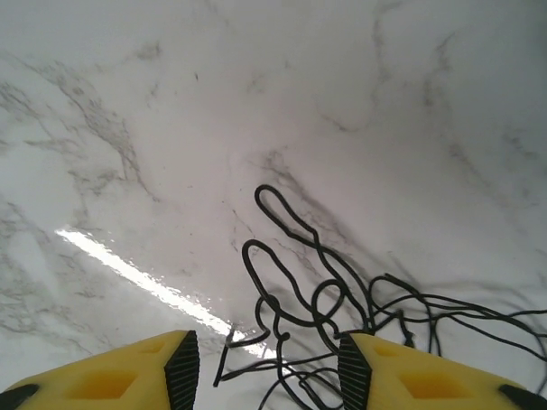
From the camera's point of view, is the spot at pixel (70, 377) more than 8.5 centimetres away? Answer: no
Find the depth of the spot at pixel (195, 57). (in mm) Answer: 186 millimetres
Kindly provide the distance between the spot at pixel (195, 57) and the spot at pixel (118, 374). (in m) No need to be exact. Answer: 0.16 metres
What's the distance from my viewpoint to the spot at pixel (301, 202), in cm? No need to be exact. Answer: 19 centimetres
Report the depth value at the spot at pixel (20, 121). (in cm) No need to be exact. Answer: 19 centimetres
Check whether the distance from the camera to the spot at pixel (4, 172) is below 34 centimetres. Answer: yes
